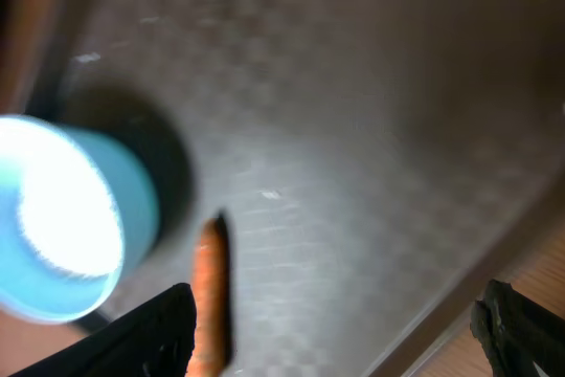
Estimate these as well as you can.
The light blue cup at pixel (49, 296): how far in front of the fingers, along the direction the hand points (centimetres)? 9.5 centimetres
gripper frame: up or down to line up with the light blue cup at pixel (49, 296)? down
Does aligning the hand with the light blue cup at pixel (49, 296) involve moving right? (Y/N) N
